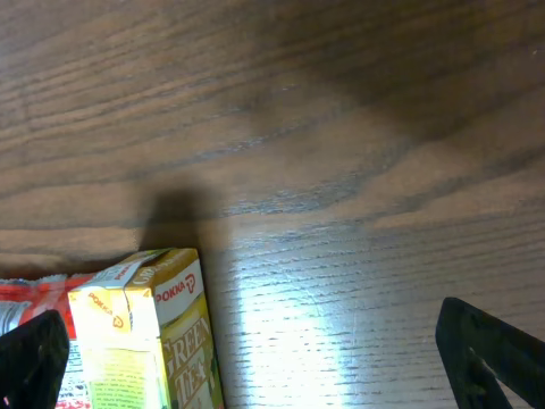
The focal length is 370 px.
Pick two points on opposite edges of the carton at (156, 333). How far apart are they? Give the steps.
Actual span ≈ 6.1 cm
Opposite edges: (79, 348), (209, 324)
Apparent span = √((209 − 79)² + (348 − 324)²) = 132 px
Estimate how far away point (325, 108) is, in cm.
16.5
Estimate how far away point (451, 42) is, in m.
0.149
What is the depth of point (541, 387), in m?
0.063
